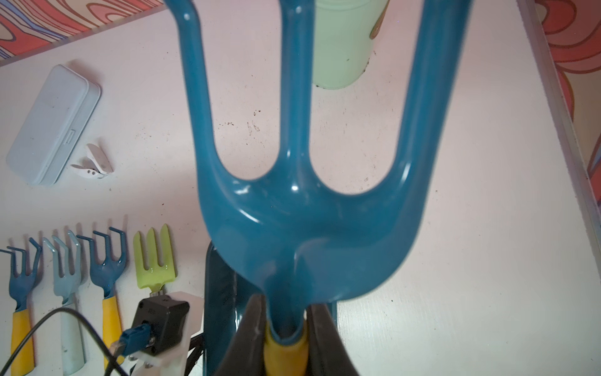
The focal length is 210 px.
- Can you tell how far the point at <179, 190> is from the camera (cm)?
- 36 cm.
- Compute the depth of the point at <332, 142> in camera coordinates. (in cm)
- 33 cm.
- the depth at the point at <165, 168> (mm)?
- 368 mm.
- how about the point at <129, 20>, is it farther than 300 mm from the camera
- Yes.
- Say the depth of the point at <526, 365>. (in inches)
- 11 in.
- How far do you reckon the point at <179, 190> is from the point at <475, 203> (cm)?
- 46 cm.
